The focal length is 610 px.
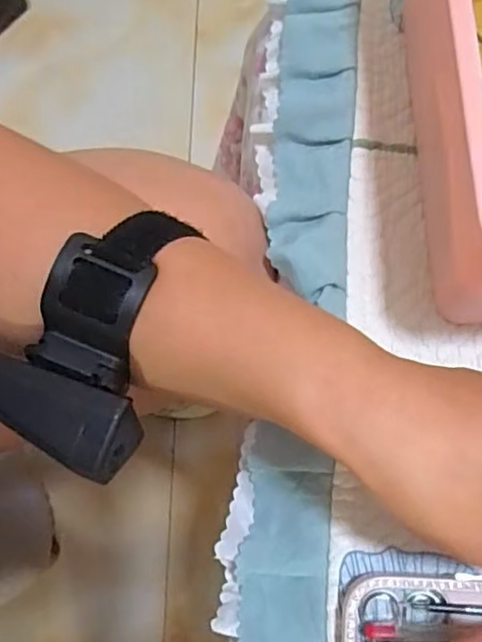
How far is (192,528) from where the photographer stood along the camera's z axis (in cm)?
75.8

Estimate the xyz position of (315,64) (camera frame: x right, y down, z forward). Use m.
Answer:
(0.046, -0.155, 0.386)

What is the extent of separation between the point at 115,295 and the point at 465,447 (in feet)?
0.454

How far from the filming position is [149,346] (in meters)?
0.237

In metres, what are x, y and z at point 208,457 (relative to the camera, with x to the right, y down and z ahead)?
(-0.041, 0.175, 0.778)

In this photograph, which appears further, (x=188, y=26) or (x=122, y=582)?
(x=188, y=26)

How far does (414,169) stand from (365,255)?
66mm

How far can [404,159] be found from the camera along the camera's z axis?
360 mm

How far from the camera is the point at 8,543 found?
0.562 m

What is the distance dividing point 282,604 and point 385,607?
50mm

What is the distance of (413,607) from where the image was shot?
272 millimetres

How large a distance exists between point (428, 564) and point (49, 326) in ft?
0.666

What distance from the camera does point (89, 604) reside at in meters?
0.735

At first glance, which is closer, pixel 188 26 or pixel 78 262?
pixel 78 262

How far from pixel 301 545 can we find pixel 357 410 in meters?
0.119

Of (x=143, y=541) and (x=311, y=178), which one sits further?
(x=143, y=541)

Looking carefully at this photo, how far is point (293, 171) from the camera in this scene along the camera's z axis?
37.1cm

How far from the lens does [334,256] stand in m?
0.333

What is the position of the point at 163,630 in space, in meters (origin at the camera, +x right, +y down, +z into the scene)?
(-0.093, 0.372, 0.715)

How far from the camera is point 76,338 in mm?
248

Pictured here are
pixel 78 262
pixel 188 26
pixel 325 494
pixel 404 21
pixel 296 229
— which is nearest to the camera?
pixel 78 262

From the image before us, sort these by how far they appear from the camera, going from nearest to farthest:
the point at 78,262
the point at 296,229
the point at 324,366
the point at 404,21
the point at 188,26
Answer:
the point at 324,366, the point at 78,262, the point at 296,229, the point at 404,21, the point at 188,26

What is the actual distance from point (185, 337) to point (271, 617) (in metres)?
0.153
